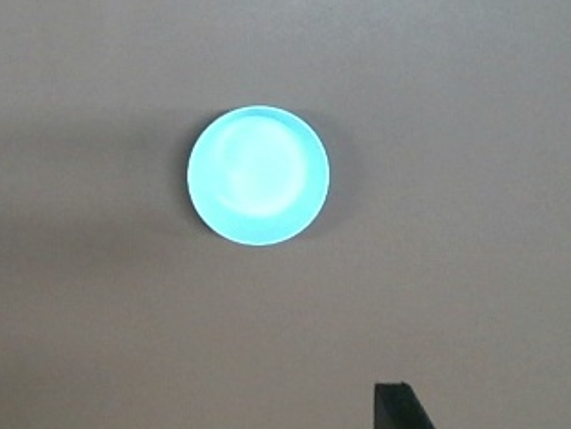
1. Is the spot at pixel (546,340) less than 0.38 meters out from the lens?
nope
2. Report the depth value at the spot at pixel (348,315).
Close to 0.68 meters.
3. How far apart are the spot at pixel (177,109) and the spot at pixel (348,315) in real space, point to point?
About 0.25 meters.
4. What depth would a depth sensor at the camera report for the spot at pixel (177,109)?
Looks like 0.62 meters.
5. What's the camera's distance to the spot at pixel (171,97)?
The spot at pixel (171,97) sits about 0.61 meters away.
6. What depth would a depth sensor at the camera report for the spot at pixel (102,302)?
0.66 meters or so.
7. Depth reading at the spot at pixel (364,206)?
0.66 meters.
